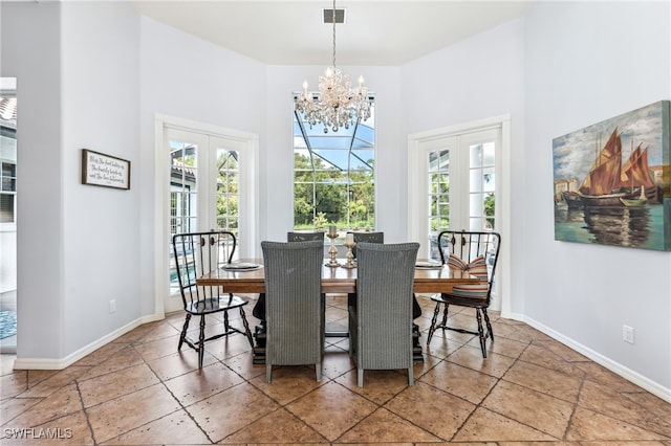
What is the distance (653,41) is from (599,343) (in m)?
2.22

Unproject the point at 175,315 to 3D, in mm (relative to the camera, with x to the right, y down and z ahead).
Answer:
(-1893, 1099, 3629)

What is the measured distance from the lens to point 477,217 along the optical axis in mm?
3871

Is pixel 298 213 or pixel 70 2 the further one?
pixel 298 213

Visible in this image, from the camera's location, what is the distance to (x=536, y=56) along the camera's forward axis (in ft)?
10.6

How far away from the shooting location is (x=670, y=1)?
1931 millimetres

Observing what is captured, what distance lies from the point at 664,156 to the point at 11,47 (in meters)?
4.72

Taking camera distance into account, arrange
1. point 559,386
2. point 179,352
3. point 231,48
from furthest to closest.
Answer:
1. point 231,48
2. point 179,352
3. point 559,386

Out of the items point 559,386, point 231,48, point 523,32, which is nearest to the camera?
point 559,386

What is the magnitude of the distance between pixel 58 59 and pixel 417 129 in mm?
3857

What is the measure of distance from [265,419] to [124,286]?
2.26 m

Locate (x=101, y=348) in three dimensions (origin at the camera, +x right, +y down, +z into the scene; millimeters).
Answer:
(-2089, 1117, 2732)

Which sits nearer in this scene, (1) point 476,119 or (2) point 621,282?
(2) point 621,282

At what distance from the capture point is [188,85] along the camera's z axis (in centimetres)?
372

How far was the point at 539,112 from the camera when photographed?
10.5 ft

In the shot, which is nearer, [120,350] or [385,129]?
[120,350]

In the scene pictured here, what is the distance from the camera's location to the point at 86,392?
204cm

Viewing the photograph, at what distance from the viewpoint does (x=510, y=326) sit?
10.8ft

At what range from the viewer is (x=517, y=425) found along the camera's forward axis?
5.61 ft

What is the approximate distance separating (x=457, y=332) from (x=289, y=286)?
1.83 m

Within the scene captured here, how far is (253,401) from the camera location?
1935 mm

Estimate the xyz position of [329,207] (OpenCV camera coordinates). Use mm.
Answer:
(-91, -241, 4859)

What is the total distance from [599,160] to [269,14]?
349cm
